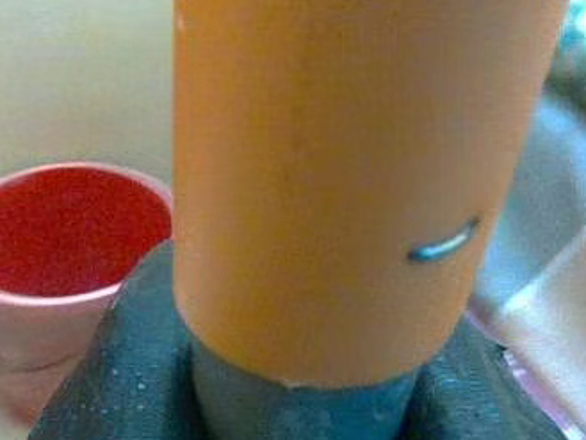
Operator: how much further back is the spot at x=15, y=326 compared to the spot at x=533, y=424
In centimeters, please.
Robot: 69 cm
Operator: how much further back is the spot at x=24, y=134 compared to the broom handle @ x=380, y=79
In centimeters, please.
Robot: 88 cm
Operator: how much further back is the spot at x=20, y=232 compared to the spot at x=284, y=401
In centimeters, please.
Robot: 85 cm
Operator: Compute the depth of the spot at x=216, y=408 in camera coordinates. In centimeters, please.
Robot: 6 cm
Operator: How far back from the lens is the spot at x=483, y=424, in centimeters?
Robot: 6 cm
